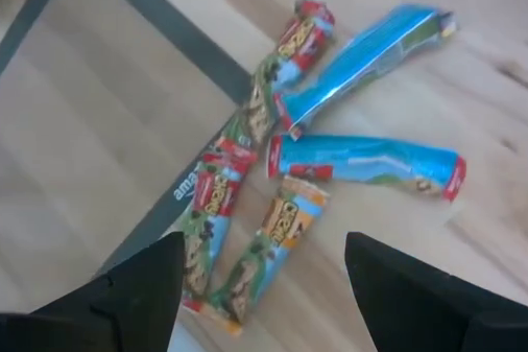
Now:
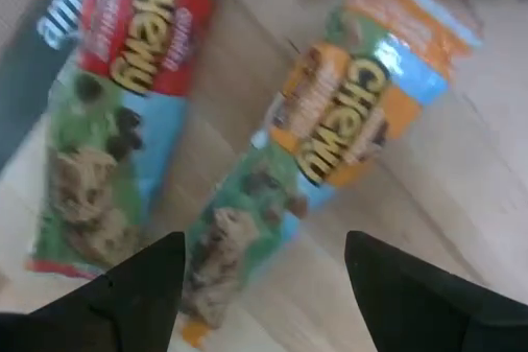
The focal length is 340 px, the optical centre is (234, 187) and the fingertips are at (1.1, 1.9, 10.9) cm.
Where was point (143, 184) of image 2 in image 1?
[211, 253]
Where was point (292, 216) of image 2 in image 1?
[270, 259]
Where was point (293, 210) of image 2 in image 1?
[270, 256]
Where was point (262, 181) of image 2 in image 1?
[258, 247]
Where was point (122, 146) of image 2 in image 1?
[206, 236]
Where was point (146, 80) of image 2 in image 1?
[216, 211]
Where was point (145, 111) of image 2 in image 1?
[215, 222]
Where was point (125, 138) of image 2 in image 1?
[207, 232]
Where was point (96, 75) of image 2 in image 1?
[198, 209]
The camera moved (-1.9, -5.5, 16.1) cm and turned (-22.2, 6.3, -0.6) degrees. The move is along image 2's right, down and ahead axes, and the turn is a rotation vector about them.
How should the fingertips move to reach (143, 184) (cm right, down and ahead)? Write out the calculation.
In image 1: (211, 253)
Lens distortion: small
Without the rotation = (211, 253) rotated by (22.2, -6.3, 0.6) degrees = (172, 119)
Disparity in y = 119 - 184 = -65 px
Pixels from centre = 119 - 187 = -68 px
Depth = (focal length · move down - pixels from centre · move ahead) / disparity = (340 · (-5.5) - (-68) · 16.1) / (-65) = (-1870 - (-1094.8)) / (-65) = -775.2 / (-65) = 11.9 cm
Right of the camera = (x - centre x) · depth / focal length = (143 - 234) · 11.9 / 340 = -3.2 cm
Down from the camera = (y - centre y) · depth / focal length = (184 - 187) · 11.9 / 340 = -0.1 cm
Offset = (right, down, depth) - fingertips = (-3.2, -0.1, 11.9) - (1.1, 1.9, 10.9) = (-4.3, -2.0, 1.0) cm
Would closing now pinch that exact spot? no
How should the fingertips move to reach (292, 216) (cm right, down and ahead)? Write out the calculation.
In image 1: (270, 259)
Lens distortion: small
Without the rotation = (270, 259) rotated by (22.2, -6.3, 0.6) degrees = (232, 126)
Disparity in y = 126 - 216 = -90 px
Pixels from centre = 126 - 187 = -61 px
Depth = (focal length · move down - pixels from centre · move ahead) / disparity = (340 · (-5.5) - (-61) · 16.1) / (-90) = (-1870 - (-982.1)) / (-90) = -887.9 / (-90) = 9.9 cm
Right of the camera = (x - centre x) · depth / focal length = (292 - 234) · 9.9 / 340 = 1.7 cm
Down from the camera = (y - centre y) · depth / focal length = (216 - 187) · 9.9 / 340 = 0.8 cm
Offset = (right, down, depth) - fingertips = (1.7, 0.8, 9.9) - (1.1, 1.9, 10.9) = (0.6, -1.1, -1.0) cm
Would closing now pinch that exact spot? maybe
